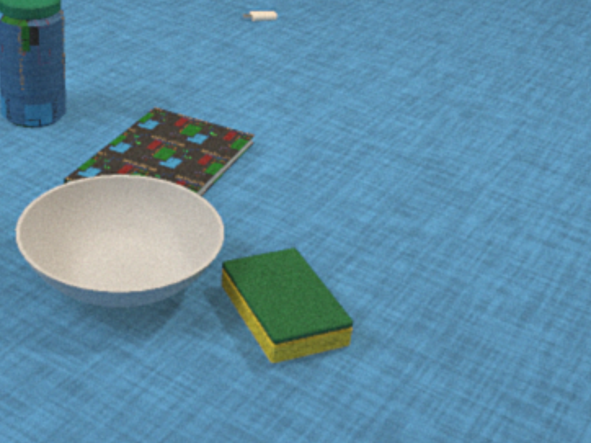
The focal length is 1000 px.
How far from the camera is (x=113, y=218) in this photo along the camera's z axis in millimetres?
903

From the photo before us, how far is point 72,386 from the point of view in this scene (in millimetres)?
744

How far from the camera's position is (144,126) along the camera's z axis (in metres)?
1.067

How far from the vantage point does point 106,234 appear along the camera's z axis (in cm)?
89.6

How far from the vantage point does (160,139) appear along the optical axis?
1.046 meters
